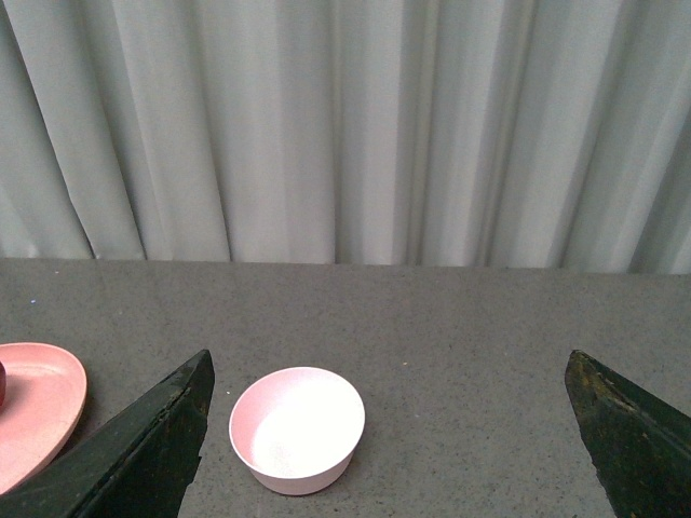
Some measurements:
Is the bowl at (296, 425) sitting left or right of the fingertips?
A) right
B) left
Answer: B) left
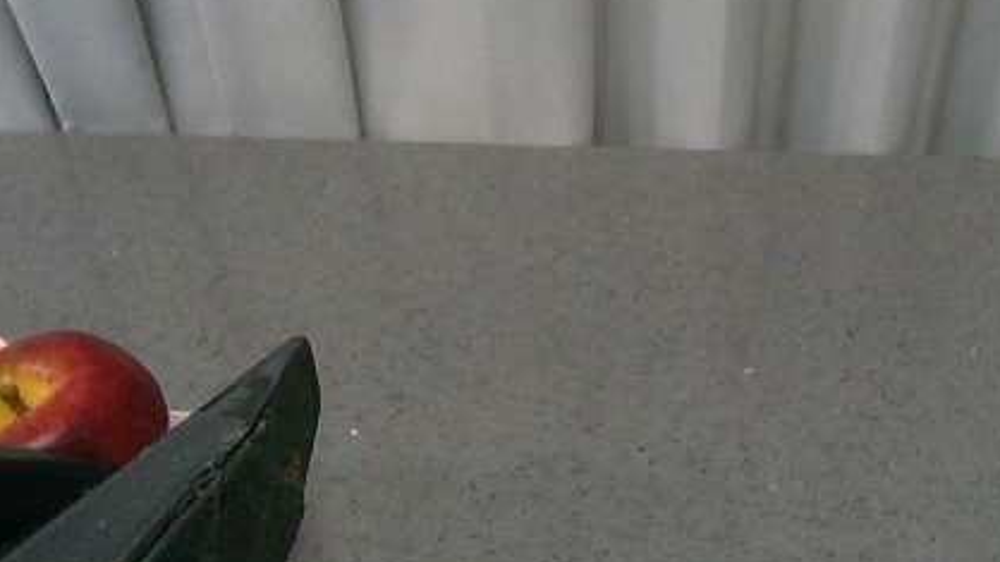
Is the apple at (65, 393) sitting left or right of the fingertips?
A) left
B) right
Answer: A) left
